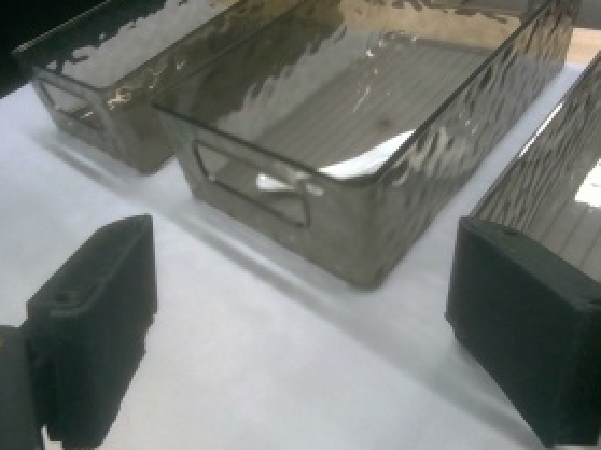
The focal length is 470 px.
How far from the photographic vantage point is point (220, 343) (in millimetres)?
239

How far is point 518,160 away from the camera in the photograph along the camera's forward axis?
18.7 cm

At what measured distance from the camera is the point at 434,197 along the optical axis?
0.257 metres

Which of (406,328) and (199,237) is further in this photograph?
(199,237)

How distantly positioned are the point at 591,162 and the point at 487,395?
0.162m

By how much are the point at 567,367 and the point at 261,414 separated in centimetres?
16.4

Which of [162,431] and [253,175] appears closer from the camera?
[162,431]

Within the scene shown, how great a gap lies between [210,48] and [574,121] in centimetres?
24.1

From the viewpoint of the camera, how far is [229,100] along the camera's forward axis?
31.6cm

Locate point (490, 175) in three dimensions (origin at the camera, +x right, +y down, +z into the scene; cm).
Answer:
(11.4, -3.0, 29.4)

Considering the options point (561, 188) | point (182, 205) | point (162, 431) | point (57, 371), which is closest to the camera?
point (57, 371)

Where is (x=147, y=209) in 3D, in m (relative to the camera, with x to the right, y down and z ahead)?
(-0.107, -0.011, 0.320)

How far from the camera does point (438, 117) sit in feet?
0.712

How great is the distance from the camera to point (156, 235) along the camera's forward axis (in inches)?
11.87

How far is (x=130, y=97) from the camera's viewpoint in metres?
0.305

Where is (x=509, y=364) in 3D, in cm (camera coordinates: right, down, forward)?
(3.6, 2.4, 8.4)

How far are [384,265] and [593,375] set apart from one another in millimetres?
171

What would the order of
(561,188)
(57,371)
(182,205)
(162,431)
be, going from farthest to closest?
1. (182,205)
2. (561,188)
3. (162,431)
4. (57,371)

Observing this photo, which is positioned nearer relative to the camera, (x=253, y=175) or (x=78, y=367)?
(x=78, y=367)

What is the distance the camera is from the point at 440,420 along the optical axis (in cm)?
20.0

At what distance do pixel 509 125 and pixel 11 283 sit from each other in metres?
0.338

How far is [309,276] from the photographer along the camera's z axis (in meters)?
0.261

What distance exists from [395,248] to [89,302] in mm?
195
